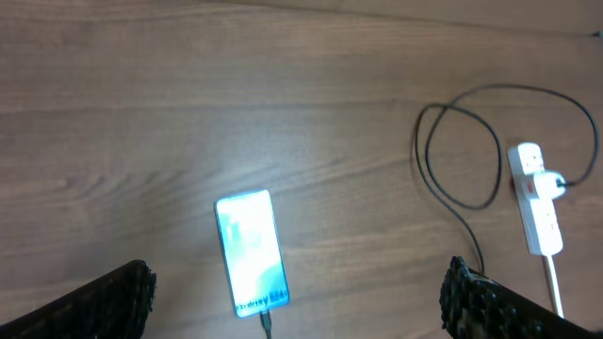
(1) Which side of the fingers is the phone at (243, 210) on, and how far over, in centimeters? Roughly is fine. Digits only. Use signs: + is right.
Solution: -8
(2) Compute the distance along the gripper's forward axis from the finger tips to the phone at (243, 210). In centimeters, please. Roughly is fine. Digits only.
Solution: 28
